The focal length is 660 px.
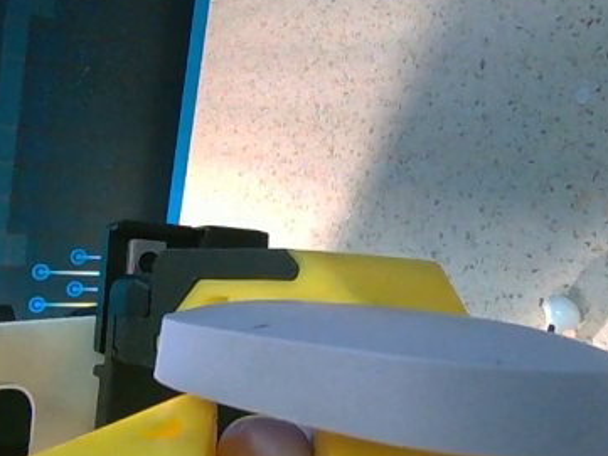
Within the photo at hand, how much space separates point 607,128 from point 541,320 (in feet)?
0.30

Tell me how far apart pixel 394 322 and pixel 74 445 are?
4.0 centimetres

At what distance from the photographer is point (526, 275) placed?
1.048ft

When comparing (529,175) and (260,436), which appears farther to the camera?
(529,175)

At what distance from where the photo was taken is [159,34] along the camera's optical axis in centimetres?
71.7

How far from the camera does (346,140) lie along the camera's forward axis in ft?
1.47

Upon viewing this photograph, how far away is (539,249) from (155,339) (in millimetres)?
222

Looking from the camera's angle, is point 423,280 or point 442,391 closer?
point 442,391

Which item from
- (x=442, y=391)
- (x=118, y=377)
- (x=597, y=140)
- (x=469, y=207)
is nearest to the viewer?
(x=442, y=391)

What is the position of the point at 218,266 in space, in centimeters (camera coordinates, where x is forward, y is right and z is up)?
(13.3, -1.7, -0.8)

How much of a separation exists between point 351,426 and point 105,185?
0.70 metres

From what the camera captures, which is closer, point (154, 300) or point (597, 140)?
point (154, 300)

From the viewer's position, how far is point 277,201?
20.62 inches

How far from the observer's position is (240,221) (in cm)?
57.7

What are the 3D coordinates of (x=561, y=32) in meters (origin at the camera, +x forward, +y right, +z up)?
(0.307, 0.119, 0.090)

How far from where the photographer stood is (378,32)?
42.3 centimetres

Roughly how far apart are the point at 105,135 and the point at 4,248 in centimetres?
16.0

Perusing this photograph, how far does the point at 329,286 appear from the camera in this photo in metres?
0.12

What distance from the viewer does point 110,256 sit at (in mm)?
169

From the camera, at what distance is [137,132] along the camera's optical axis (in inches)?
28.58

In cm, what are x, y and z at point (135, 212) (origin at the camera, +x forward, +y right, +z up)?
(74.6, -19.3, 1.8)

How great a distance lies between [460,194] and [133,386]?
0.24m

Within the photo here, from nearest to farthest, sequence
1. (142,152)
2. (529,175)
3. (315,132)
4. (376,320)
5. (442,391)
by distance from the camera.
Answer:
(442,391) → (376,320) → (529,175) → (315,132) → (142,152)
